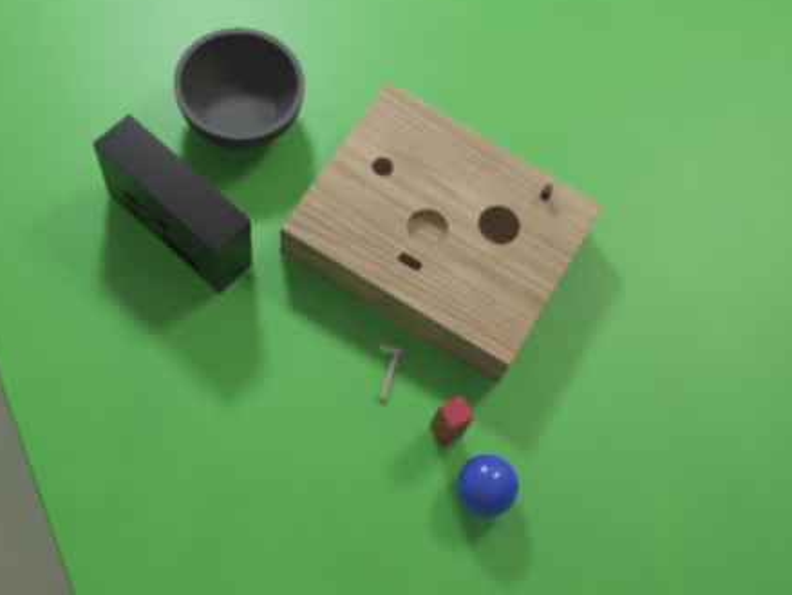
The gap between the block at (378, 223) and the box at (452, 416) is 3.8 cm.
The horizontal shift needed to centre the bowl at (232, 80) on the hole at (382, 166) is 12.2 cm.
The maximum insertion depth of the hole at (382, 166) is 1.4 cm.
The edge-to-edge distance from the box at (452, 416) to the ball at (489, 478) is 1.9 cm.
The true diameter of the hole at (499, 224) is 3.1 cm.
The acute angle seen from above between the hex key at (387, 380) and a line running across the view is 73°.
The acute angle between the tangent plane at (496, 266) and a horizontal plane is 0°.
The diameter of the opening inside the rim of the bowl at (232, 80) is 8.5 cm.
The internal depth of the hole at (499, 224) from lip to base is 2.5 cm.
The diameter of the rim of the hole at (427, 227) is 3.0 cm.
